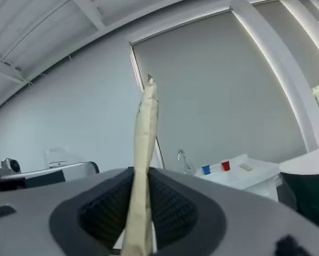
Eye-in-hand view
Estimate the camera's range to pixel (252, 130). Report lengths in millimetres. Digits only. 1343
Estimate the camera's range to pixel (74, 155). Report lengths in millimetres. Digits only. 1514
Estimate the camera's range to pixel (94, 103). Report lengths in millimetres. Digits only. 1529
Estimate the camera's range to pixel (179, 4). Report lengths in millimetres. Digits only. 1419
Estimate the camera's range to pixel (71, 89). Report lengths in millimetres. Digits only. 1643
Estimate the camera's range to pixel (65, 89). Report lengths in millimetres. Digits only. 1664
